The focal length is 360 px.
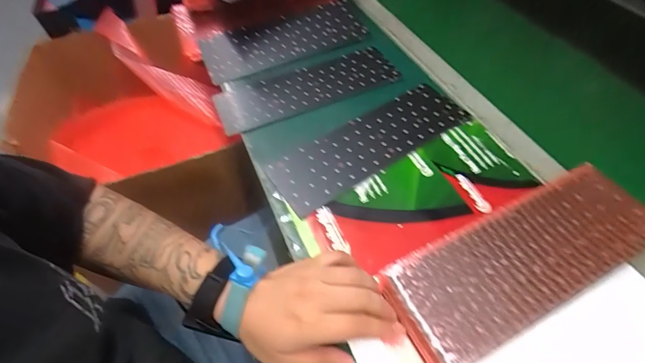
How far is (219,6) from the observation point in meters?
0.614

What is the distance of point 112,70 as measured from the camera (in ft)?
3.356

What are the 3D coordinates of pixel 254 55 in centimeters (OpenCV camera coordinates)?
(-11.6, -21.5, 60.8)

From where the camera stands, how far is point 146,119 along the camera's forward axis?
3.337 ft

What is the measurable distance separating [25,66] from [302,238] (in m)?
1.062

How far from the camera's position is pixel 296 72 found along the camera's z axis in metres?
0.577

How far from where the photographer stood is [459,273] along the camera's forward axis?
33.9 centimetres

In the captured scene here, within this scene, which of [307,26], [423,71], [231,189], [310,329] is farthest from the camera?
[231,189]

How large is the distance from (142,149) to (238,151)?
19.13 inches

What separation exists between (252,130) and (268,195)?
4.41 inches

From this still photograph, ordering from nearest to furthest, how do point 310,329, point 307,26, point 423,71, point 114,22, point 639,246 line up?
point 310,329 → point 639,246 → point 423,71 → point 307,26 → point 114,22

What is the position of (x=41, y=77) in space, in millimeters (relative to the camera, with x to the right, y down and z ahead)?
(-791, -293, 1005)

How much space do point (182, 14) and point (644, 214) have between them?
2.374ft

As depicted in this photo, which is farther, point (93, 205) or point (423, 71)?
point (423, 71)

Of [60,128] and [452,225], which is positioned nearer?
[452,225]

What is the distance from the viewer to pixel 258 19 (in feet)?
2.023

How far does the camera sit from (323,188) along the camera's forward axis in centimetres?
43.6

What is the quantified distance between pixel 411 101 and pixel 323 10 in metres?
0.255

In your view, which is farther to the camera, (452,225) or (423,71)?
(423,71)

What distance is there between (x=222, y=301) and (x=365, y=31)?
0.516 m

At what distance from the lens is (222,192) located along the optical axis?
2.266 feet

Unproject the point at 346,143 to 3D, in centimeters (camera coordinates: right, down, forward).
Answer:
(3.3, -5.2, 48.1)

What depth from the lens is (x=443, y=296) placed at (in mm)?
328
